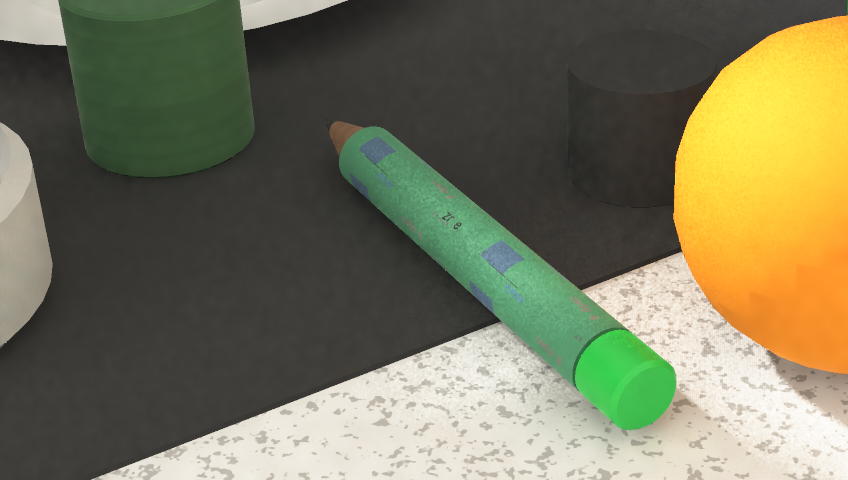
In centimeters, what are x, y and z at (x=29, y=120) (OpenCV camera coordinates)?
(-11.2, -3.4, 45.7)

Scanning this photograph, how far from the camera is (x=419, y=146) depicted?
0.43 m

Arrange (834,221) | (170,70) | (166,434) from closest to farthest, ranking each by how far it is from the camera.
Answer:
(834,221) < (166,434) < (170,70)

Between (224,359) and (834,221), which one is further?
(224,359)

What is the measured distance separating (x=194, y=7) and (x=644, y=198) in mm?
122

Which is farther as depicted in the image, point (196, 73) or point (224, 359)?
point (196, 73)

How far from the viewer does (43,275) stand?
1.217 feet

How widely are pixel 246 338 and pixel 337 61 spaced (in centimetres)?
14.2

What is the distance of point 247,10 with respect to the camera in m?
0.49

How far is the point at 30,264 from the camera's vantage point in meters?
0.36

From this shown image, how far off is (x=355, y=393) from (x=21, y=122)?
0.16 m

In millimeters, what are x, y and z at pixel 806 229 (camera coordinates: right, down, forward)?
(72, -2, 302)

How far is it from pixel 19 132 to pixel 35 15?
0.06m

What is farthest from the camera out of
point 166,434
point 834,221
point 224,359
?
point 224,359

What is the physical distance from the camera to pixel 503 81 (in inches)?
18.24

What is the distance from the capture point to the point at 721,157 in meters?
0.32

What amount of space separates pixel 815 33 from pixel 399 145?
11.6 centimetres

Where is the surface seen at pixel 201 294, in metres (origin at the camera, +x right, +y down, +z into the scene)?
(-0.052, 0.013, 0.376)

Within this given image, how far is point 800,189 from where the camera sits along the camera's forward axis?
0.30 m

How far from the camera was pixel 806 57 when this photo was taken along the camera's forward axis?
315 mm

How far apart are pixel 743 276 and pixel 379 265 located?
0.10 meters

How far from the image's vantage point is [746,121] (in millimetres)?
313

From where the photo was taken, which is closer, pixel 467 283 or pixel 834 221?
pixel 834 221
